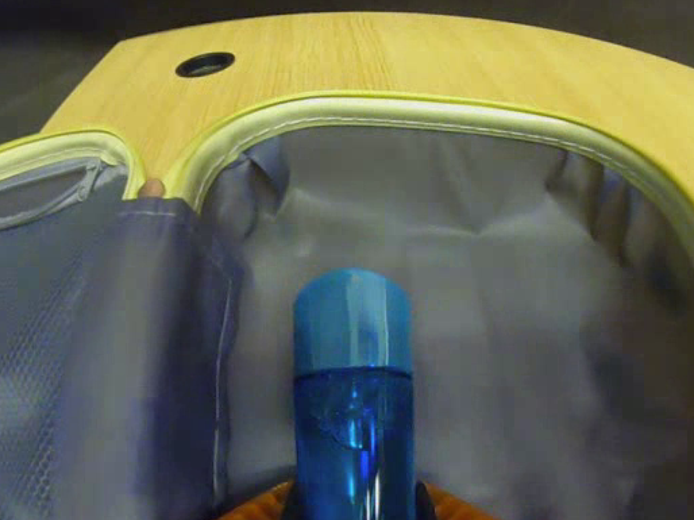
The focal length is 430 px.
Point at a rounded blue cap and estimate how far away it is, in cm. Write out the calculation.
Pixel: (371, 335)
Opposite edges: (294, 322), (409, 319)
Size in pixels = √((409 − 294)² + (322 − 319)²) = 115 px
Real size ≈ 4.0 cm
Depth = focal length × real size ÷ size in pixels = 430 × 4.0 ÷ 115 = 15.0 cm
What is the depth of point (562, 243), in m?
0.223
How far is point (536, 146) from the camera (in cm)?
19.3
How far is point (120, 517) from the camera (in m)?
0.089
